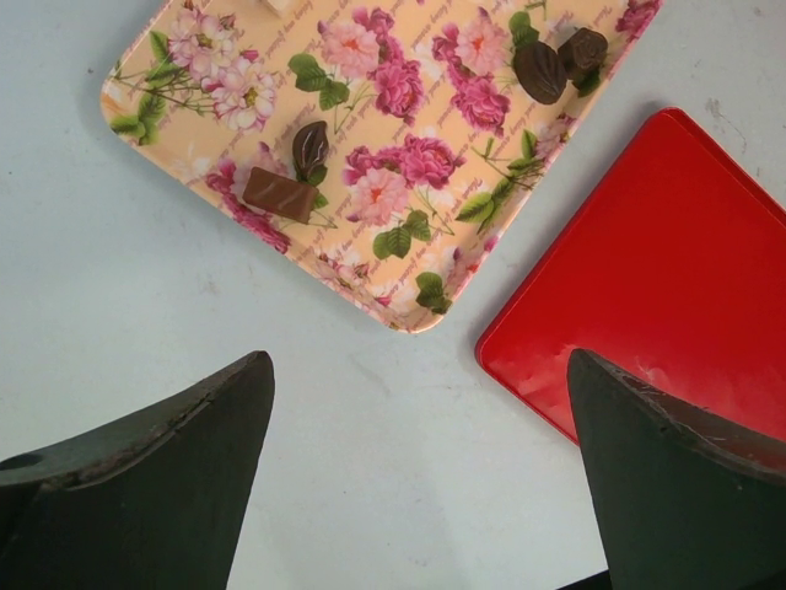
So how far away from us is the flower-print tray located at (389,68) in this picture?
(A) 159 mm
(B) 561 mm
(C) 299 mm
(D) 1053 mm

(C)

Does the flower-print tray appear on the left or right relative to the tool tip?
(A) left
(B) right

(A)

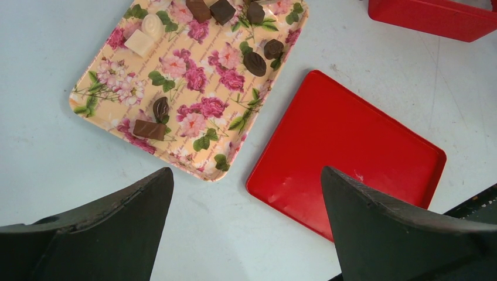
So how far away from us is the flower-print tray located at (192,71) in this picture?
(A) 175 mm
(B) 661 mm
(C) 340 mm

(C)

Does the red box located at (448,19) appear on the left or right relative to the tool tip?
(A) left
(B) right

(B)

